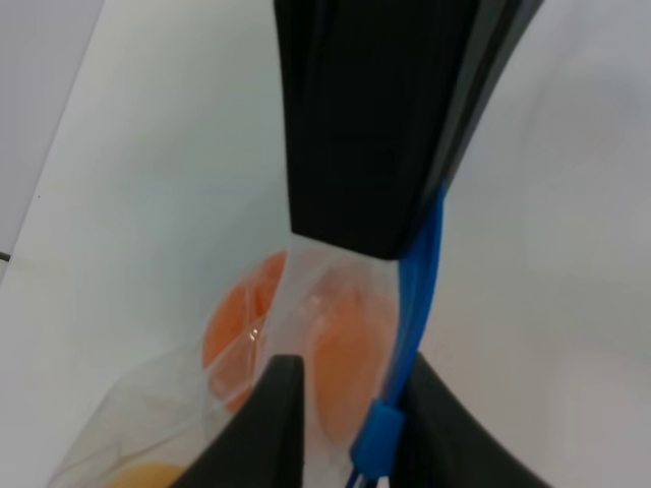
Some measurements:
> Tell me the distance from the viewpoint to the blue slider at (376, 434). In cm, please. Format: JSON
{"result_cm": 10.7}
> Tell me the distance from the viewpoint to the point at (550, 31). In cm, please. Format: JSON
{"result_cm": 24.9}
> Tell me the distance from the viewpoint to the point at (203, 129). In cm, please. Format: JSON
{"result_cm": 33.4}
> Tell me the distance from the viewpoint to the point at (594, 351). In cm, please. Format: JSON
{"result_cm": 19.7}
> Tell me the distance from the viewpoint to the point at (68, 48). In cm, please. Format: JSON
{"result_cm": 42.8}
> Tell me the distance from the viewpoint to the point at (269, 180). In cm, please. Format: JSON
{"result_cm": 29.5}
